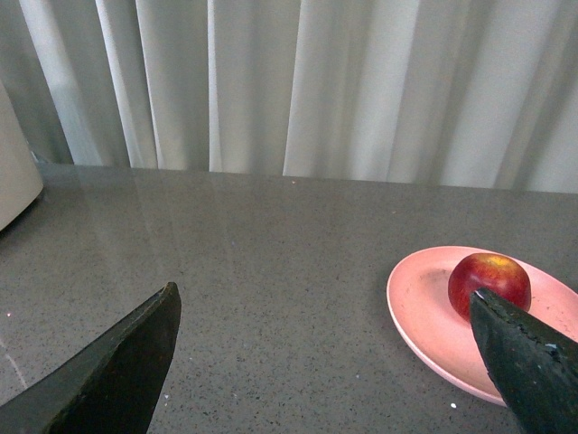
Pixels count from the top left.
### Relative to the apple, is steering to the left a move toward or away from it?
away from

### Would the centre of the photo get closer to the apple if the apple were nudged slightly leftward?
yes

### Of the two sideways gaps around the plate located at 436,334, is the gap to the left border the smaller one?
no

